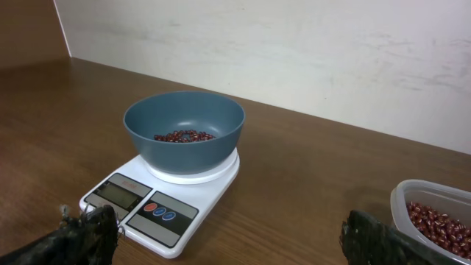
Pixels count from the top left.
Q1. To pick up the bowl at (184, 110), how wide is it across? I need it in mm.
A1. About 136mm

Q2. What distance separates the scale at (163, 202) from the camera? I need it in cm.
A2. About 30.0cm

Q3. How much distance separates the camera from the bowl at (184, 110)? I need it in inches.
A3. About 16.3in

